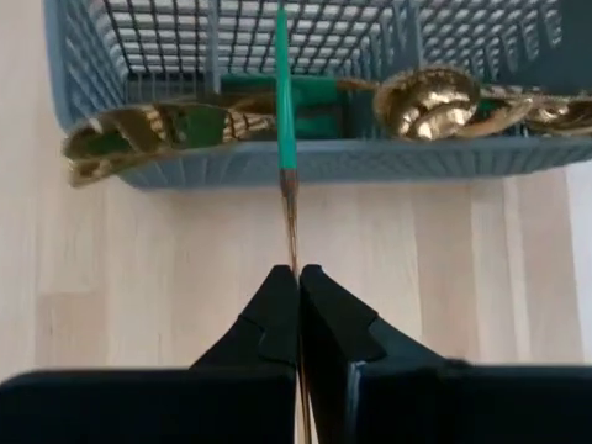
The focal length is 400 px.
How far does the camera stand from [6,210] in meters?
0.258

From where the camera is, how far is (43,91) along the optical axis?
10.65 inches

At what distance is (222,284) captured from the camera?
0.955 feet

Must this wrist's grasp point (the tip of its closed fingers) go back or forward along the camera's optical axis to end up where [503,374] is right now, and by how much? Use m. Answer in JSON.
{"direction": "back", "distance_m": 0.074}

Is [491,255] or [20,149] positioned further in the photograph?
[491,255]

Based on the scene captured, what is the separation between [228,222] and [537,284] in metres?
0.266

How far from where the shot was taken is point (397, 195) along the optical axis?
1.094 ft

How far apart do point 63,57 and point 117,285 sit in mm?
163

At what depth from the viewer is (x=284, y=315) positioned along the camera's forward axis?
7.5cm

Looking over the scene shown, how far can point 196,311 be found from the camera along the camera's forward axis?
0.933 feet

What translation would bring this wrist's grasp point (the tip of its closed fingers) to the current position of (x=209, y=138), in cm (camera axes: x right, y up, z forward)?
(-3.7, 5.4, 6.1)

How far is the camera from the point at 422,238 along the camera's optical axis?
1.101 feet

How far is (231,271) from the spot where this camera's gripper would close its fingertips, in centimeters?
19.1

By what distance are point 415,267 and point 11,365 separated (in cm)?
30.3

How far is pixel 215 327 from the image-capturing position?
0.940 feet

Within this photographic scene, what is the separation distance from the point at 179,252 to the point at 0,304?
125 mm

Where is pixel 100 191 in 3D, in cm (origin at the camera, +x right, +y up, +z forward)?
(-14.1, 2.2, 27.4)

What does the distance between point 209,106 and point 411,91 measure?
9.0cm

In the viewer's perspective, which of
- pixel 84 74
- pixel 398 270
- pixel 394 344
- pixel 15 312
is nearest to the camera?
pixel 394 344

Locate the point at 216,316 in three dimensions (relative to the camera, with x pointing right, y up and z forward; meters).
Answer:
(-0.058, -0.069, 0.288)

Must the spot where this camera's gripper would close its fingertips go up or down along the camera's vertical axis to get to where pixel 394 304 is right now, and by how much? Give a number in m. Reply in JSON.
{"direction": "down", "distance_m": 0.046}

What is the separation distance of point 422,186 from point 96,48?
258 millimetres

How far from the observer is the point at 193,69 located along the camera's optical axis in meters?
0.287

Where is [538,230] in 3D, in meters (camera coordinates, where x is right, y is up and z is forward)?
(0.207, -0.007, 0.365)

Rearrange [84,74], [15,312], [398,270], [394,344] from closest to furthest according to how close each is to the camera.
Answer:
[394,344]
[84,74]
[15,312]
[398,270]

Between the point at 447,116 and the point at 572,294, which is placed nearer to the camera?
the point at 447,116
